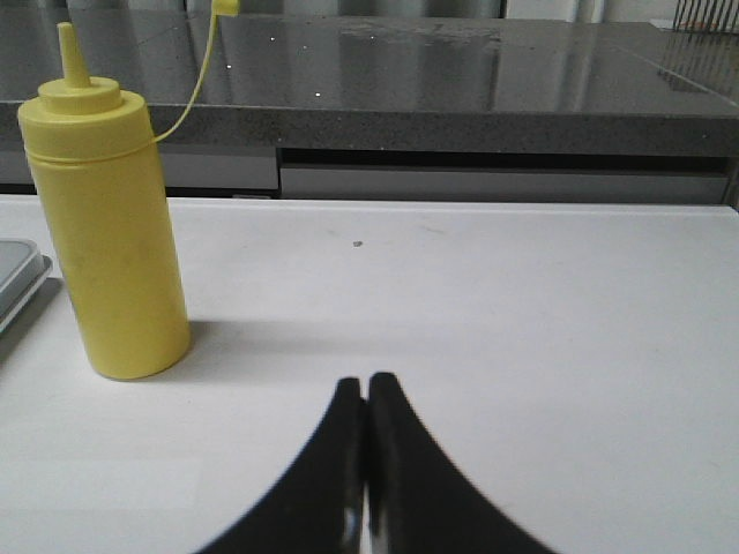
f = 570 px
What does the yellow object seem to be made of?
It seems to be made of plastic.

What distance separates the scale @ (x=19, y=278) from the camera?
around 38.7 cm

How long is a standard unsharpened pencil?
A standard unsharpened pencil is about 19 centimeters long.

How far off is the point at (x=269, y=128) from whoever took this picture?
around 54.2 cm

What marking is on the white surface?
There is a small dark spot toward the back of it.

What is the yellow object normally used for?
Squeezing out sauces such as mustard.

